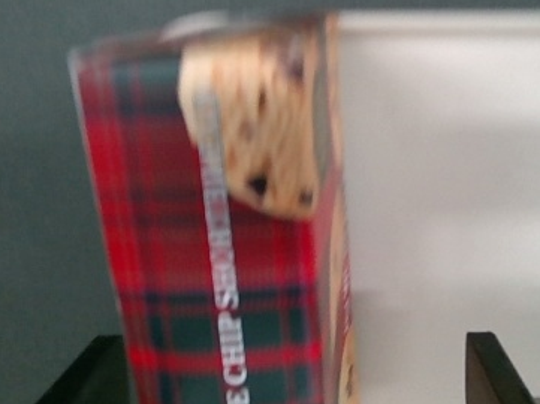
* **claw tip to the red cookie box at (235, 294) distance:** 6 cm.
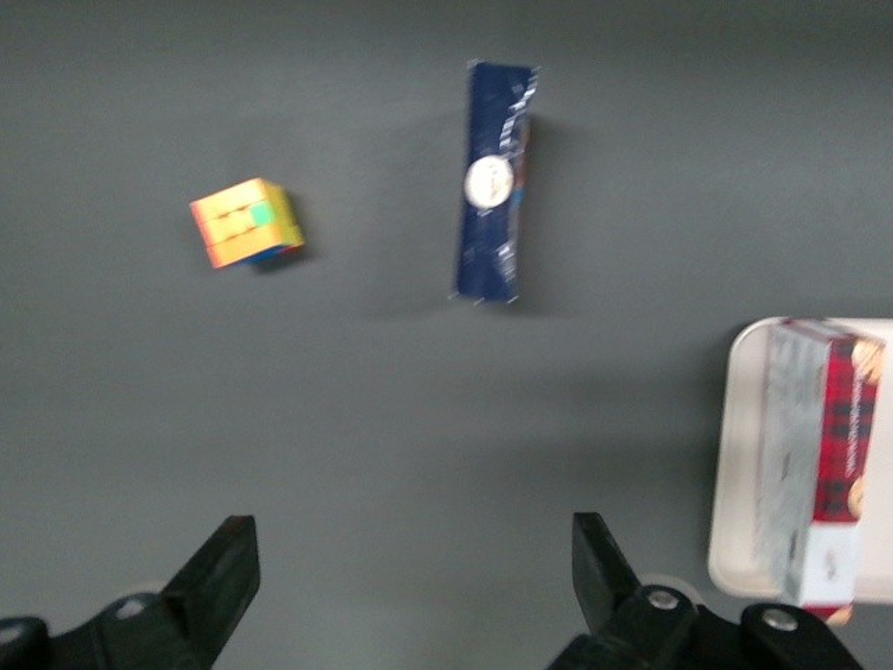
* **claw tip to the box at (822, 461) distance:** 35 cm.
